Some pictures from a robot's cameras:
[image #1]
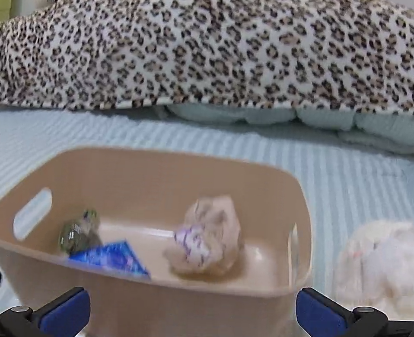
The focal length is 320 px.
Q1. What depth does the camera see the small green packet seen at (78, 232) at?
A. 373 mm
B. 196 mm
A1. A.

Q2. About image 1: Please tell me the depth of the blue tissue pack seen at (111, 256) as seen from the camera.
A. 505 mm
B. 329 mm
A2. B.

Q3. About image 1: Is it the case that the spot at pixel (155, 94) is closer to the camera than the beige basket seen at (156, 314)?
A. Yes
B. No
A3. B.

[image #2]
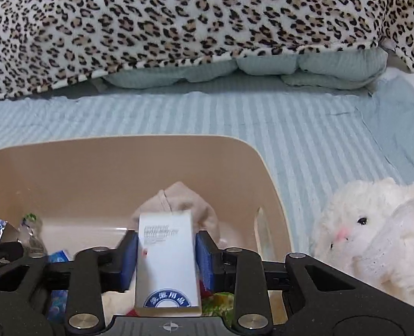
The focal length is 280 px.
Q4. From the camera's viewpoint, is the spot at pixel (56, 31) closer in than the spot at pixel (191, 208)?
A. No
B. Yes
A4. A.

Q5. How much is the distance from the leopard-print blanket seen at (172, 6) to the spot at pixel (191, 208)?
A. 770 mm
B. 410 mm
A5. B.

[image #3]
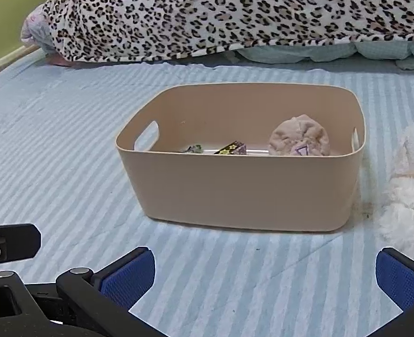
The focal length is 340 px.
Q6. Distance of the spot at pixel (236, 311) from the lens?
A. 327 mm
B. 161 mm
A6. A.

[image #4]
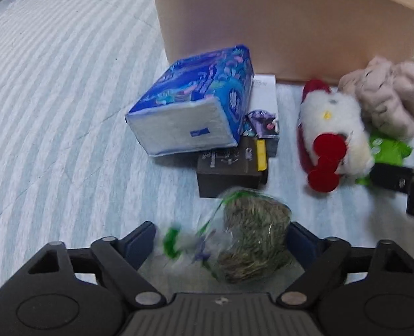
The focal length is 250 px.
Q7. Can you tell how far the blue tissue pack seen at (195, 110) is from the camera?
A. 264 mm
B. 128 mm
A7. B.

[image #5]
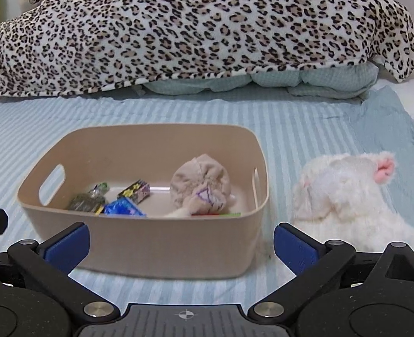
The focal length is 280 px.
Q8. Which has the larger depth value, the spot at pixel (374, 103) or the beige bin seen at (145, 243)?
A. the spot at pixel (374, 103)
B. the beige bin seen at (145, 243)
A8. A.

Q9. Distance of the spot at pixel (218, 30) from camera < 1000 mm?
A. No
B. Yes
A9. B.

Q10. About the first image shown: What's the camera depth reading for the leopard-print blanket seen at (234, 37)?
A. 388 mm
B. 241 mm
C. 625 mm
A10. C.

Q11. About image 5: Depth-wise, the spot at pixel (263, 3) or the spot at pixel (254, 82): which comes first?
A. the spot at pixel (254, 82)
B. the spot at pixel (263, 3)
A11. B.

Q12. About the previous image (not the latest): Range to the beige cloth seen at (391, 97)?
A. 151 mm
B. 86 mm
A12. A.

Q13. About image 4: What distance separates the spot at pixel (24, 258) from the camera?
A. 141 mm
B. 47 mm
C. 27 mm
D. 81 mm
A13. A.

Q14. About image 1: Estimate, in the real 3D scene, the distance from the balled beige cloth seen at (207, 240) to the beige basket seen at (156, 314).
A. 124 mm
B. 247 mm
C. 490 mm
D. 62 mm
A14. A.

